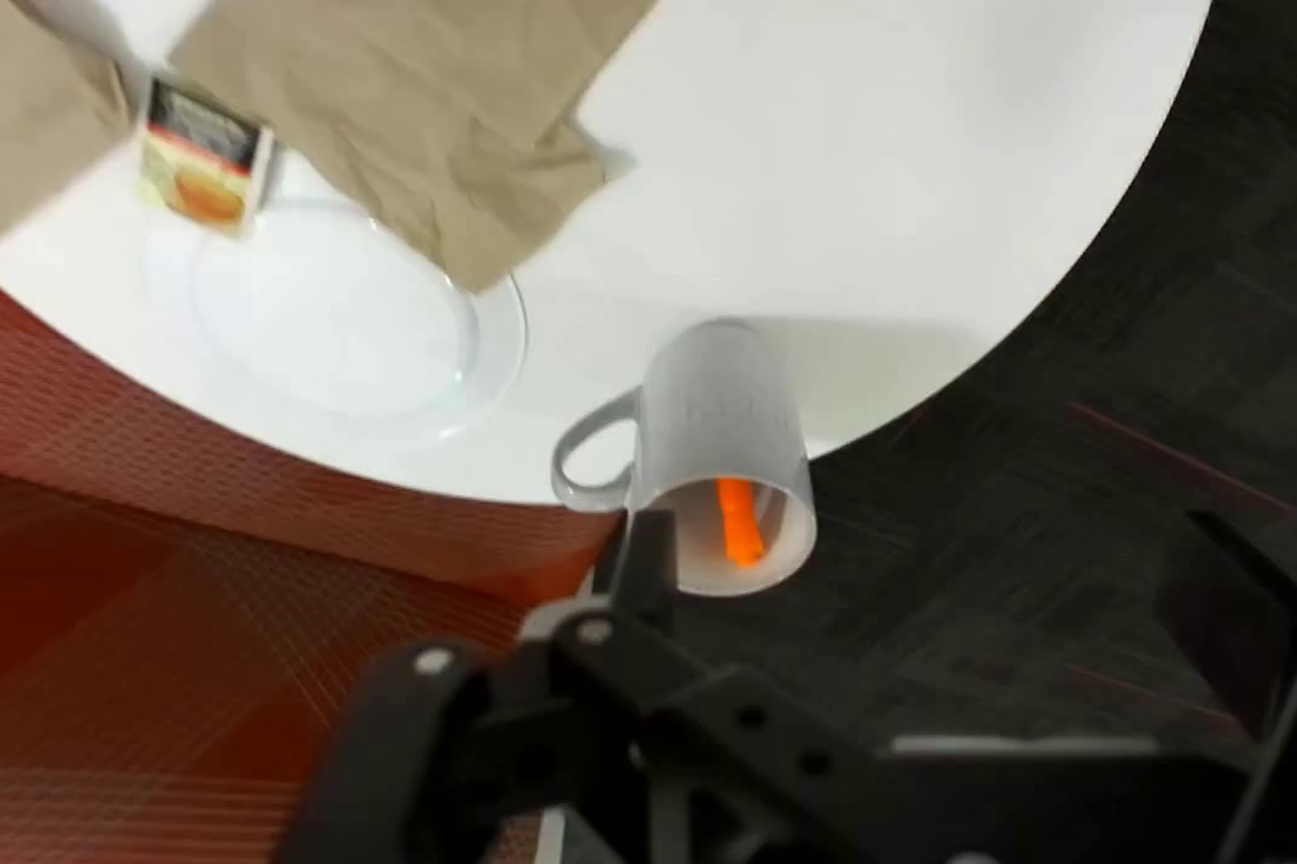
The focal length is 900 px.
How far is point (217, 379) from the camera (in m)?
0.492
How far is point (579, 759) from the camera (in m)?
0.116
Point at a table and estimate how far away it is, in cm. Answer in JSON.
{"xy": [838, 158], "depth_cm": 42.1}
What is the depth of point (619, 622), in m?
0.117
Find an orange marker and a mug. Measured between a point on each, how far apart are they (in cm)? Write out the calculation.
Orange marker: pixel (740, 524), depth ≈ 45.4 cm
Mug: pixel (712, 409), depth ≈ 42.6 cm
Gap across the image ≈ 5.9 cm
Depth gap = 45.4 - 42.6 = 2.8 cm
Distance = √(gap across the image² + depth gap²) = √(5.9² + 2.8²) = 6.5 cm
